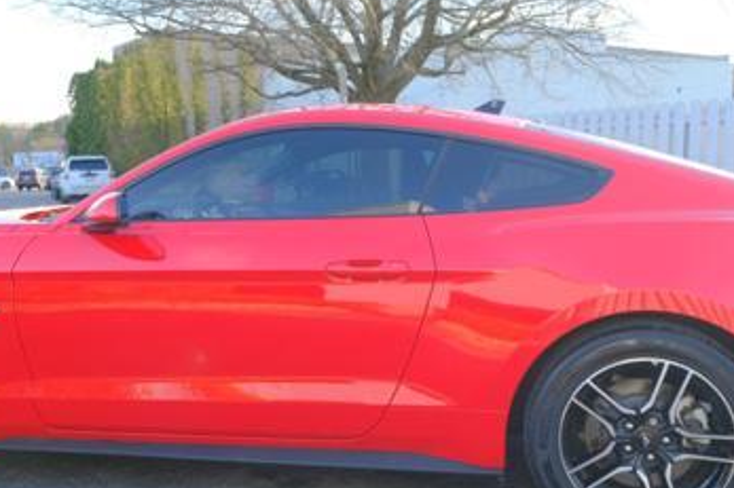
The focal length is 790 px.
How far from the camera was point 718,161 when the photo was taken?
9.90m

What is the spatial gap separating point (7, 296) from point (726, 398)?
102 inches

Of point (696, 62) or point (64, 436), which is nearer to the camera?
point (64, 436)

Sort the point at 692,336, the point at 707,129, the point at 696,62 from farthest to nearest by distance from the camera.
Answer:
the point at 696,62 > the point at 707,129 > the point at 692,336

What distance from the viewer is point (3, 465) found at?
11.1 feet

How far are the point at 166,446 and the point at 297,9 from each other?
7552mm

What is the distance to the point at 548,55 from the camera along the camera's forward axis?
11052mm

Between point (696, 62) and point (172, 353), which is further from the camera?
point (696, 62)

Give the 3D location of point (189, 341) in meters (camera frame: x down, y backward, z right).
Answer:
(0.36, -2.86, -0.65)

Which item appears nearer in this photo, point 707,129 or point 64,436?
point 64,436

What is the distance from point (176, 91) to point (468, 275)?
3072 centimetres

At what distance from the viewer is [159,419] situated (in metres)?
2.93

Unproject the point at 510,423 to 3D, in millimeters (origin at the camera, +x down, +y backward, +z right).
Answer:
(648, -2840, 516)

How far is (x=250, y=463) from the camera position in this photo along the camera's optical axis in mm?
3120

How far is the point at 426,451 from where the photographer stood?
282 cm

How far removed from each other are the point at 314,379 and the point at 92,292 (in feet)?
2.91

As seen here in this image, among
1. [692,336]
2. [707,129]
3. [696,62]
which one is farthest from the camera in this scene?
[696,62]

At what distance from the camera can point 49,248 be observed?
9.77 ft

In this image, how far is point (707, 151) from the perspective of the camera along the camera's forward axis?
33.1 ft

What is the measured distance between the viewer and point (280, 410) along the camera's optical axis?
9.32ft

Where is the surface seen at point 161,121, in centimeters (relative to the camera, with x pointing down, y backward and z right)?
(-497, -3233, -837)

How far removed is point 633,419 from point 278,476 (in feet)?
4.80

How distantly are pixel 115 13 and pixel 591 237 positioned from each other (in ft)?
26.7
